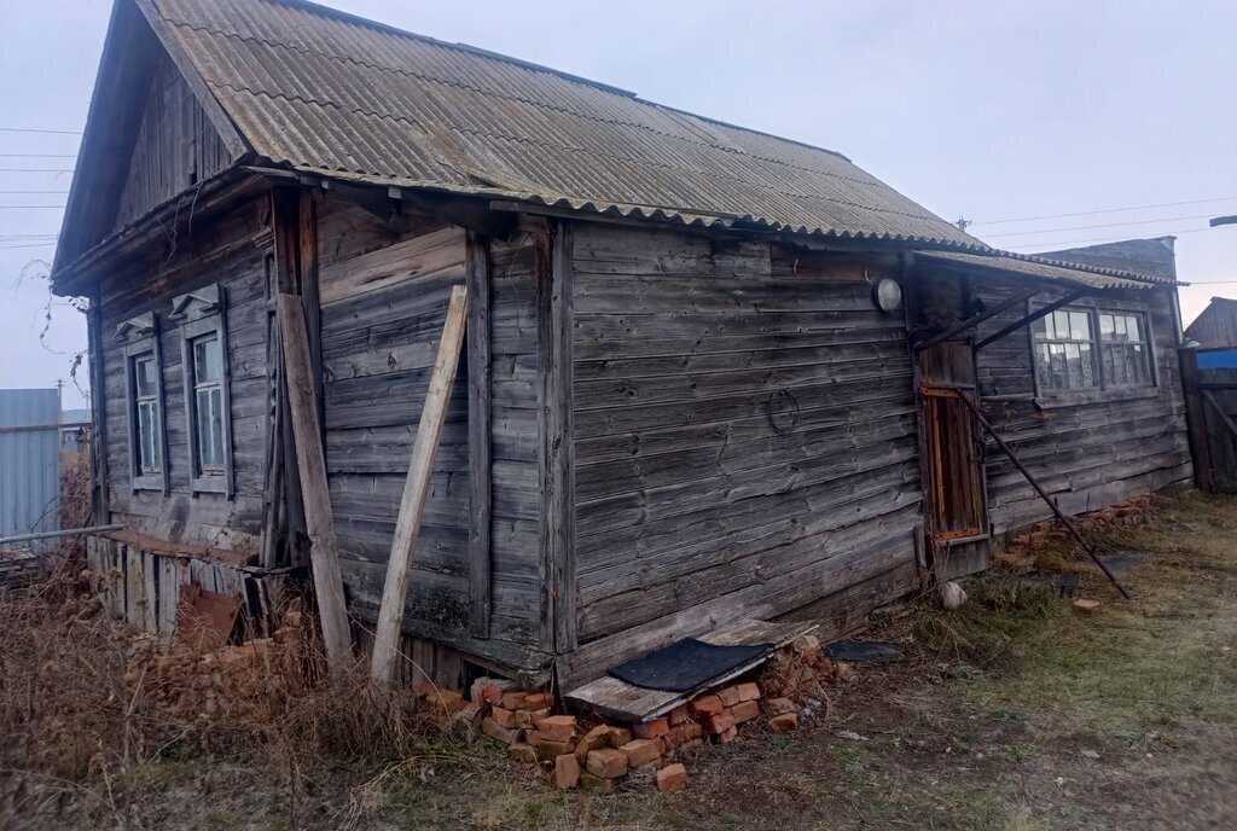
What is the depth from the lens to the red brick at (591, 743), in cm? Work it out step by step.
Opposite edges: (575, 754), (611, 728)
Actual size across the line of sight: about 22.7 cm
Apparent size = sqrt((611 - 575)^2 + (754 - 728)^2) = 44 px
Focal length: about 830 px
Distance = focal length * actual size / apparent size = 830 * 22.7 / 44 = 428.2 cm
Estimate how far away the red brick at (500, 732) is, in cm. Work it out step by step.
Opposite edges: (481, 723), (518, 739)
Actual size across the line of sight: about 22.4 cm
Apparent size = sqrt((518 - 481)^2 + (739 - 723)^2) = 40 px
Distance = focal length * actual size / apparent size = 830 * 22.4 / 40 = 464.8 cm
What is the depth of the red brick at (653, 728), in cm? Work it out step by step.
Opposite edges: (634, 733), (669, 725)
Actual size across the line of sight: about 18.9 cm
Apparent size = sqrt((669 - 634)^2 + (733 - 725)^2) = 36 px
Distance = focal length * actual size / apparent size = 830 * 18.9 / 36 = 435.7 cm
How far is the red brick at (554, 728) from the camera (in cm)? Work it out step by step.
Opposite edges: (537, 727), (577, 727)
Actual size across the line of sight: about 20.8 cm
Apparent size = 577 - 537 = 40 px
Distance = focal length * actual size / apparent size = 830 * 20.8 / 40 = 431.6 cm
